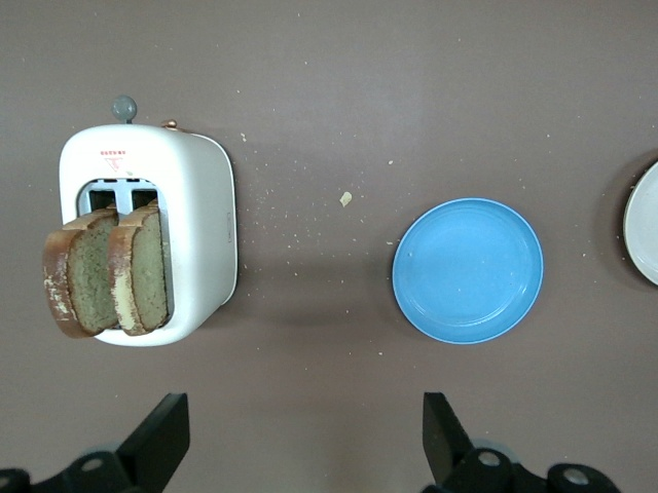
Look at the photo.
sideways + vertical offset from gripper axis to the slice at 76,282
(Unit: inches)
Shift 7.9 inches left and 0.8 inches up.
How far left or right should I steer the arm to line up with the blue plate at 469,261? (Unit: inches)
About 7.7 inches right.
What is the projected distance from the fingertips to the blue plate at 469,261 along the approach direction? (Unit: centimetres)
Roughly 37.6 centimetres.
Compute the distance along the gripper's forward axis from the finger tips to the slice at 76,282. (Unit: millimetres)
Something like 164 millimetres.
